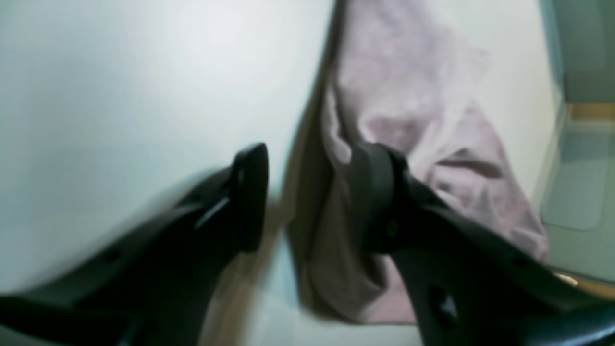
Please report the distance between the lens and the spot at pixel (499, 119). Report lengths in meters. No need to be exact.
0.34

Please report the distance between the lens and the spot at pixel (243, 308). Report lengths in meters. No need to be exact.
0.13

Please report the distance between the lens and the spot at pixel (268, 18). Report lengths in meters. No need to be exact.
0.13

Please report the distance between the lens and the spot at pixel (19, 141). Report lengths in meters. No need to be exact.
0.08

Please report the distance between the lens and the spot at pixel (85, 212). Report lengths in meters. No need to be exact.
0.09

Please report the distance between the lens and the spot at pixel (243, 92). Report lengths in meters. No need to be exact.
0.13

